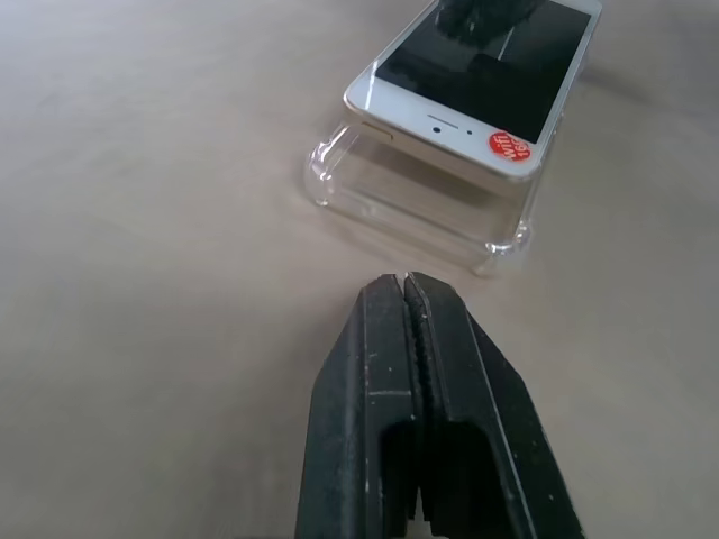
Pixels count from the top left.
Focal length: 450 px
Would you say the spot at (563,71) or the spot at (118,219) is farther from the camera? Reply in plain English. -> The spot at (563,71) is further away.
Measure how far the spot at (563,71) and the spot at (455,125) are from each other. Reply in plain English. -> Roughly 51 millimeters.
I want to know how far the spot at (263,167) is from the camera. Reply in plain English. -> Roughly 120 millimeters from the viewpoint.
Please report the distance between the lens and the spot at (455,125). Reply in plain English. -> The depth is 112 millimeters.
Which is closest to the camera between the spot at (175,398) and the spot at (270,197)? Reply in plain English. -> It's the spot at (175,398).
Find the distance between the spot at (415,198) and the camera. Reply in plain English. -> Approximately 121 millimeters.
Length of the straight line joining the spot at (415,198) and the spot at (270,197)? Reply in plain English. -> ~39 millimeters
